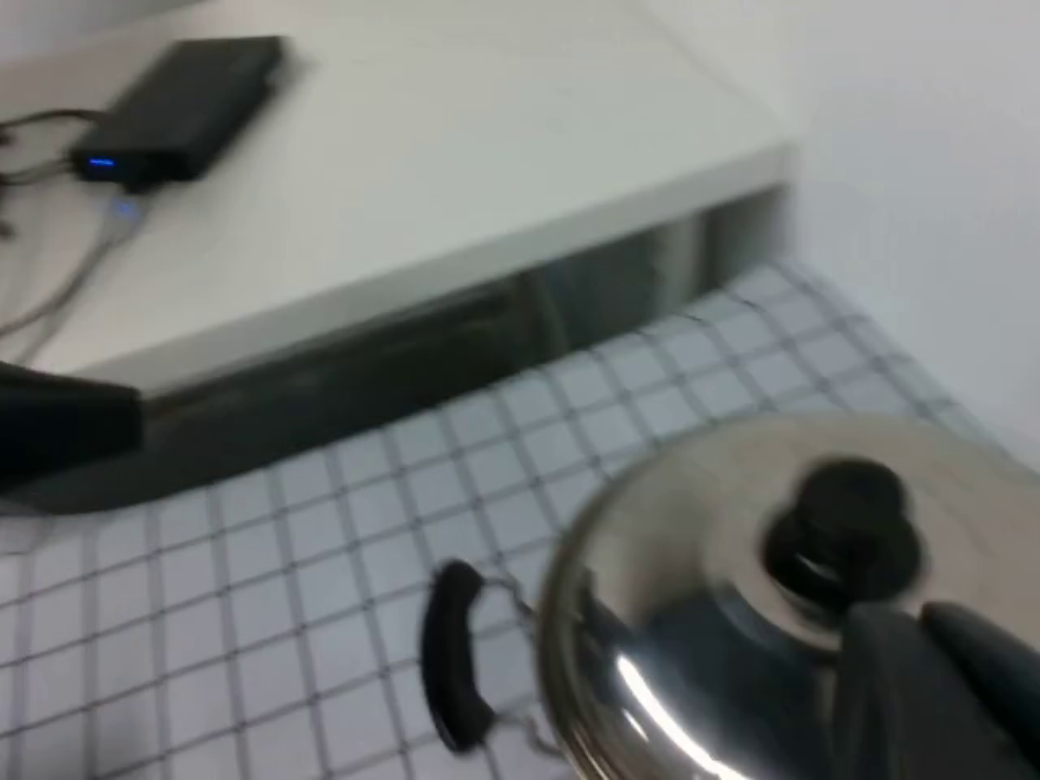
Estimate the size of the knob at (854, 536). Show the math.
Physical size ≈ 5.2 cm
Opposite edges: (811, 600), (896, 475)
Apparent size = sqrt((896 - 811)^2 + (600 - 475)^2) = 151 px
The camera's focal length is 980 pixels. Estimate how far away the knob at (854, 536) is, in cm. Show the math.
Distance = focal length * physical size / apparent size = 980 * 5.2 / 151 = 33.7 cm
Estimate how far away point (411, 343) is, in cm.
180.5
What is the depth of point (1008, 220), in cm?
55.6
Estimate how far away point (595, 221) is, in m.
0.732
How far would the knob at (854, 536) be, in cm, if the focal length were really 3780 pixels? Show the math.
Distance = focal length * physical size / apparent size = 3780 * 5.2 / 151 = 130.2 cm
